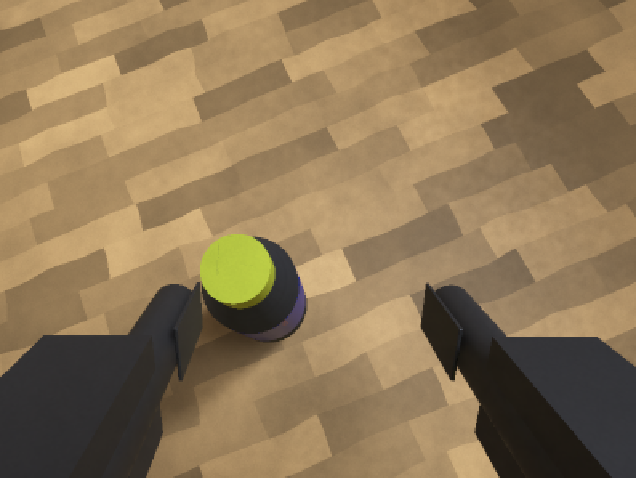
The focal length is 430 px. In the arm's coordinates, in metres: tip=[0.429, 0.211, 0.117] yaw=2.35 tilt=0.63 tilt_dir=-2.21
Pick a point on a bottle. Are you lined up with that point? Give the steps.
Bottle: pixel (252, 287)
Going straight down, the gripper lands at: (324, 338)
Offset right in the image ≈ -0.027 m
Offset up in the image ≈ 0.013 m
Image right, in the arm's axes = (cos(yaw), sin(yaw)) = (cos(2.35), sin(2.35)) = (-0.703, 0.711)
Image up, in the arm's axes = (-sin(yaw), cos(yaw)) = (-0.711, -0.703)
Move = offset right * image right + offset up * image up = -0.027 * (-0.703, 0.711) + 0.013 * (-0.711, -0.703) = (0.010, -0.028) m
Goal = tip + move = (0.429, 0.211) + (0.010, -0.028) = (0.439, 0.183) m
Length of the move = sqrt(0.010^2 + (-0.028)^2) = 0.030 m
Lined up (within 0.02 m)? 0.030 >= 0.02, so no
